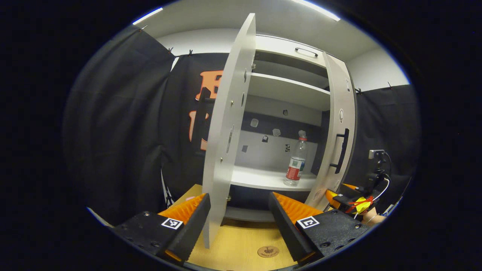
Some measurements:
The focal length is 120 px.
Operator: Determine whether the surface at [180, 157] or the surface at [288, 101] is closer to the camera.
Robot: The surface at [288, 101].
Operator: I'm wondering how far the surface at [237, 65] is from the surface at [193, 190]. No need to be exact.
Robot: It's about 833 mm.
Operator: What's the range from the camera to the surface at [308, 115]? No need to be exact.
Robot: About 644 mm.
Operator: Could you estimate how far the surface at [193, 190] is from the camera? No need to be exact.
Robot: Estimated at 702 mm.
